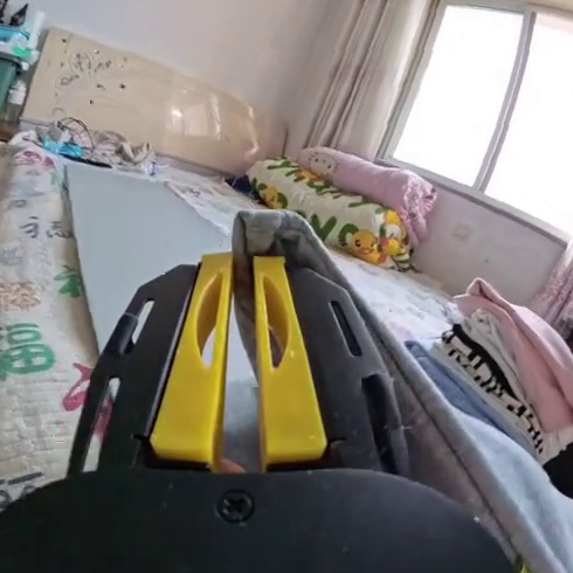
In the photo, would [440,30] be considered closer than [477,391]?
No

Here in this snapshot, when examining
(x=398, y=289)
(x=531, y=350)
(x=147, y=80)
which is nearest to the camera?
(x=531, y=350)

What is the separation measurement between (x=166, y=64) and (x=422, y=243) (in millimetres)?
2093

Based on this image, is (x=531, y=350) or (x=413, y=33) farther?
(x=413, y=33)

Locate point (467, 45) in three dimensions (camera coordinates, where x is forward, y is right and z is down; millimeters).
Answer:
(1878, 1459, -1765)

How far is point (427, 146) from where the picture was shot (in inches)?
86.32

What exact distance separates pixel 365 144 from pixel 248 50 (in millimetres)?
1185

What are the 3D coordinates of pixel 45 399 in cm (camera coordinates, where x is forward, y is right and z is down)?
(26.4, -23.7, 12.2)

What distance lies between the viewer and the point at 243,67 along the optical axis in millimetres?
2182

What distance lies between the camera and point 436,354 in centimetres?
66.8

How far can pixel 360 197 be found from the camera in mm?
1738

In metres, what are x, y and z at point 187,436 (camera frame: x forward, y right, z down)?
(0.065, -0.020, 0.033)

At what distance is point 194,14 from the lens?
171.2 cm

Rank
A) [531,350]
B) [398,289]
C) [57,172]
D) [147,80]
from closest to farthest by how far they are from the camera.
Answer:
1. [531,350]
2. [57,172]
3. [398,289]
4. [147,80]

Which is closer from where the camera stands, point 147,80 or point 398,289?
point 398,289

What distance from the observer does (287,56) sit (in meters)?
2.372

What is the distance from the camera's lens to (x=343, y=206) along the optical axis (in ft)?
5.496

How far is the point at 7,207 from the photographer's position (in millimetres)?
587

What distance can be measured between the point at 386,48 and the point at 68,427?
274.6cm

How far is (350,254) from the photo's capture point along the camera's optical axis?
1.629 m

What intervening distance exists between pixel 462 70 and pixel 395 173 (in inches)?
49.21

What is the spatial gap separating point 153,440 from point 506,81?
2712 millimetres

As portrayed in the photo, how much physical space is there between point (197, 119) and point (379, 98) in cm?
135.1
